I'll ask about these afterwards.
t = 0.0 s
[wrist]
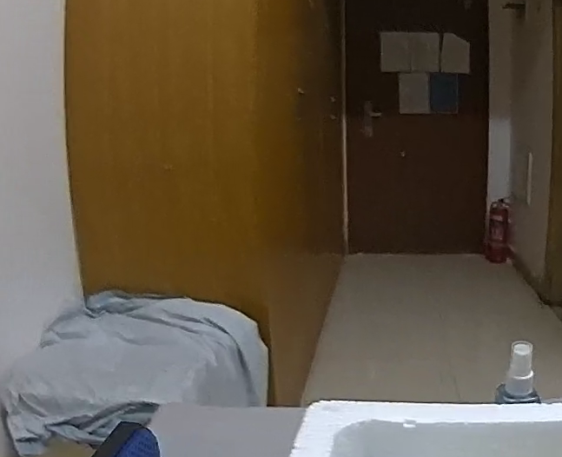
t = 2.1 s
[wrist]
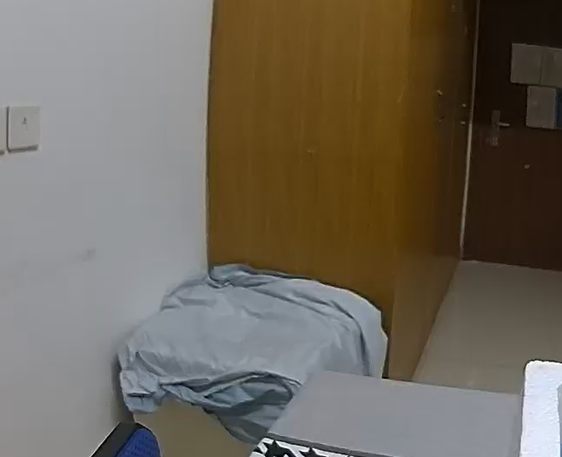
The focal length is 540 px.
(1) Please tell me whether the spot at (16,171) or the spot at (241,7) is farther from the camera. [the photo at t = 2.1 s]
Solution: spot at (241,7)
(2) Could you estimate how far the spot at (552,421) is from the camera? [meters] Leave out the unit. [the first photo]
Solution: 0.22
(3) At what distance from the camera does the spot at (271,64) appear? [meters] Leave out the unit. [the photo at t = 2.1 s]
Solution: 1.50
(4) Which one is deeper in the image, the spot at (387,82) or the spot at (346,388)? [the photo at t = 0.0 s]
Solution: spot at (387,82)
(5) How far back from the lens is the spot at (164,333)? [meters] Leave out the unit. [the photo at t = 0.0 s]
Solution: 1.35
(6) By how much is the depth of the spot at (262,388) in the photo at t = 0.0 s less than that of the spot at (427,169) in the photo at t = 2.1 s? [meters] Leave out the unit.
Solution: 0.48
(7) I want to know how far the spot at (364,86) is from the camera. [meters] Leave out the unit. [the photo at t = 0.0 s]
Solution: 3.78
